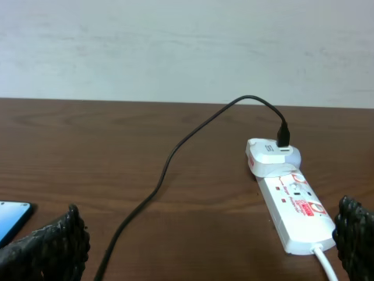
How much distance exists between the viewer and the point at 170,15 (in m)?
0.53

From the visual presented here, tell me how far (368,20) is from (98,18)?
0.58 m

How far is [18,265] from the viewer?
6.9 cm

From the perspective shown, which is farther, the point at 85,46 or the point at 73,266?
the point at 85,46

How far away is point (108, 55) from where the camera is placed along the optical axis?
570mm

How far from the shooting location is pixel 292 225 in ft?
0.90

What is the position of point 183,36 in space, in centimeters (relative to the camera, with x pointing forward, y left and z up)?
(54.9, 0.5, 22.6)

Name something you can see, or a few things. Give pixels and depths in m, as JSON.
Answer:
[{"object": "strip", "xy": [294, 204], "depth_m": 0.299}]

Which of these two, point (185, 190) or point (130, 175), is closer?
point (185, 190)

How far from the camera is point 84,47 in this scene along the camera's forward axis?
0.56m

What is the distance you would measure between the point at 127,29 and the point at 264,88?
1.122 ft

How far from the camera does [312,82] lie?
0.60m

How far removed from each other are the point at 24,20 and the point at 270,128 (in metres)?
0.55

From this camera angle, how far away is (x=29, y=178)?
376 millimetres

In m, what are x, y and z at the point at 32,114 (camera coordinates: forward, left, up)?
(0.551, 0.322, 0.055)

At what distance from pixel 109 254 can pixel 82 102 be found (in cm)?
42.9

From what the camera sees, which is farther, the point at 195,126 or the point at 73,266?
the point at 195,126

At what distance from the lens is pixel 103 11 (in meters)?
0.53
